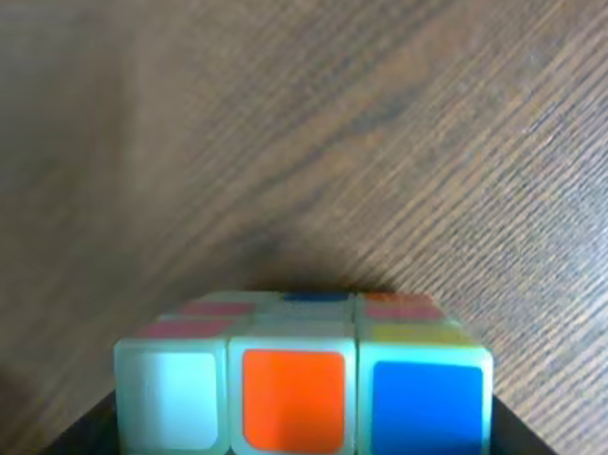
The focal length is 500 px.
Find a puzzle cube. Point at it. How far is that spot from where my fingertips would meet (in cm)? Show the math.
Where the fingertips would meet: at (278, 413), depth ≈ 9.5 cm
Puzzle cube: at (426, 367), depth ≈ 6.9 cm
Ahead = object depth − fingertip depth = 6.9 − 9.5 = -2.6 cm
Right of the fingertips ≈ 2.1 cm
Down from the fingertips ≈ -1.6 cm
Straight-line distance = √(ahead² + right² + down²) = √((-2.6)² + 2.1² + (-1.6)²) = 3.7 cm
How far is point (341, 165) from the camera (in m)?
0.137
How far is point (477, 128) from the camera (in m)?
0.129
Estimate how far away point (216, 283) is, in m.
0.147
